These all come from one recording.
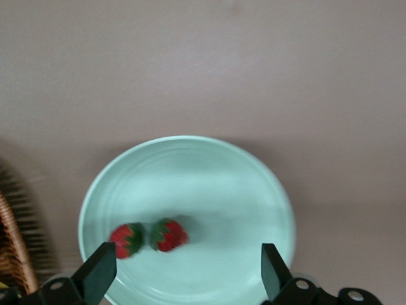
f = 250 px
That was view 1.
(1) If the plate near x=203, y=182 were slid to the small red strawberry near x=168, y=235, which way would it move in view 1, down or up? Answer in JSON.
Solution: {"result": "down"}
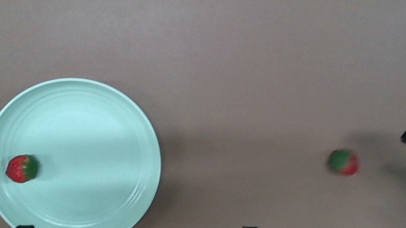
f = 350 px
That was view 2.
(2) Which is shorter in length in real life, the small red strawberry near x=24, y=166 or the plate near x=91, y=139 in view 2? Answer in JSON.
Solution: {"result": "small red strawberry"}
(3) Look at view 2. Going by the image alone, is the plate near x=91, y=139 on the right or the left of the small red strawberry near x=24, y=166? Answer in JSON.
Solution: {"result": "right"}
